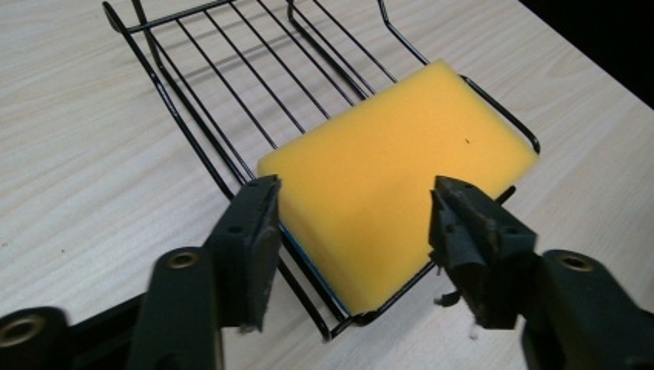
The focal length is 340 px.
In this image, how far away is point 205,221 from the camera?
0.601 ft

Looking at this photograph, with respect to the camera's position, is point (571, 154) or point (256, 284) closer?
point (256, 284)

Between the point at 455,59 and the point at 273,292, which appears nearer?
the point at 273,292

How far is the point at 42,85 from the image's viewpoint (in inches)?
7.90

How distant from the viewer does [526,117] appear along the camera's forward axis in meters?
0.259

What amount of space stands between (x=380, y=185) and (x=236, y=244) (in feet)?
0.284

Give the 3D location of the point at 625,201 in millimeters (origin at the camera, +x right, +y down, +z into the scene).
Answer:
(216, 12, 241)

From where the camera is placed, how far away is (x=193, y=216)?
183mm

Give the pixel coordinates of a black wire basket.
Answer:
(232, 85)

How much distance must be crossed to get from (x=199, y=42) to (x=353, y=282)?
0.664ft

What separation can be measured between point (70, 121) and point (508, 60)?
0.325 m

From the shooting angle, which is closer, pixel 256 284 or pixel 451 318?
pixel 256 284

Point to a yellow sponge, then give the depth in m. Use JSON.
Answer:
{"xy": [394, 185], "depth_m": 0.142}

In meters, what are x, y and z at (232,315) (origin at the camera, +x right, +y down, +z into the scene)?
(-0.021, 0.029, 0.073)

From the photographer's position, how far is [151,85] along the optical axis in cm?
21.4

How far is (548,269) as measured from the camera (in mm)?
64

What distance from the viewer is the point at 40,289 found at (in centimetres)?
15.6

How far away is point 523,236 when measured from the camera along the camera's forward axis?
2.68 inches

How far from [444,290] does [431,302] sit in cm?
1.1
